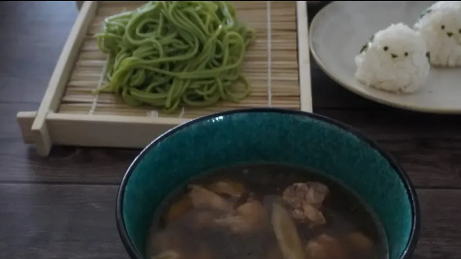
the rice ball at (393, 61) distance from viewpoint (m) ... 0.615
the soup at (267, 239) distance from viewpoint (m) ... 0.500
point (221, 28) distance from viewpoint (m) ... 0.656
point (370, 19) distance from viewpoint (m) ... 0.716
point (68, 206) distance from viewpoint (m) ... 0.561
point (16, 213) distance from viewpoint (m) ... 0.555
